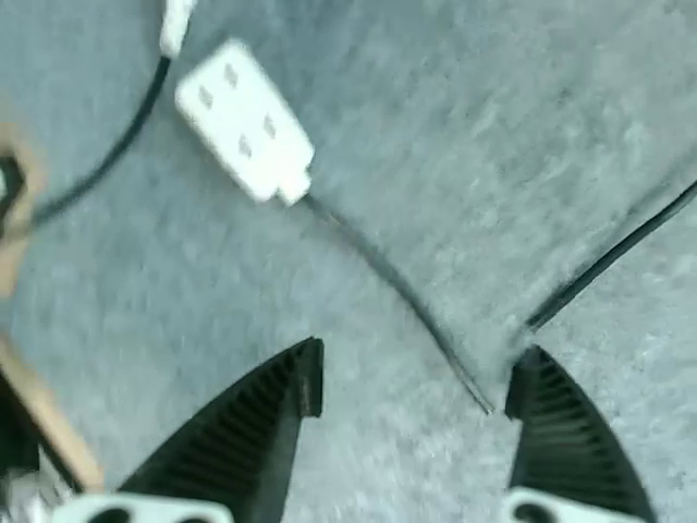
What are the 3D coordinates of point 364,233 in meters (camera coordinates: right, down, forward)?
(0.002, -0.012, 0.209)

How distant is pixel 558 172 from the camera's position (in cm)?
21.2

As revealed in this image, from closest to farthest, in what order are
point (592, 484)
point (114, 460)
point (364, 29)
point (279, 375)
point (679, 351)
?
point (592, 484), point (279, 375), point (364, 29), point (114, 460), point (679, 351)

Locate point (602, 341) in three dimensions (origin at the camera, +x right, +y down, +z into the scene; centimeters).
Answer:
(11.3, 3.7, 22.9)

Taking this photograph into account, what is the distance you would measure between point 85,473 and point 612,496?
21.7 cm

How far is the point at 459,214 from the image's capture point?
21.2 cm

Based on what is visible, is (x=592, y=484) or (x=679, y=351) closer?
(x=592, y=484)

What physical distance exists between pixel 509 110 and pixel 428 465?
0.164m

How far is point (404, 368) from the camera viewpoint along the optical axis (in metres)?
0.222

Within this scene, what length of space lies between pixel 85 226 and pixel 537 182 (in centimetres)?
18.8

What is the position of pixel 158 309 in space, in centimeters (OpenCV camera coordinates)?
(-8.5, 2.0, 20.6)

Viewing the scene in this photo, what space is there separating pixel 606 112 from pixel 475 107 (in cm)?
5.7

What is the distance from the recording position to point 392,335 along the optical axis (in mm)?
219

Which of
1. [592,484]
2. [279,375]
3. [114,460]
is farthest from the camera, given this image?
[114,460]

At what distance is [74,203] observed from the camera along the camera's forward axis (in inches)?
7.65

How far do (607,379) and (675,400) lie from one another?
0.040 meters

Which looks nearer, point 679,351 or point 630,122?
point 630,122

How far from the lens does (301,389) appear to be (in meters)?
0.114

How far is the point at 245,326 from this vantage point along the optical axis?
0.211m

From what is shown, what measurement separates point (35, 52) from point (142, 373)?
0.131 meters

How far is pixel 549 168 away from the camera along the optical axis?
21.2 centimetres

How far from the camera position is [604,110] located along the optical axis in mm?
209

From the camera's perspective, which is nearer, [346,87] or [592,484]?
[592,484]
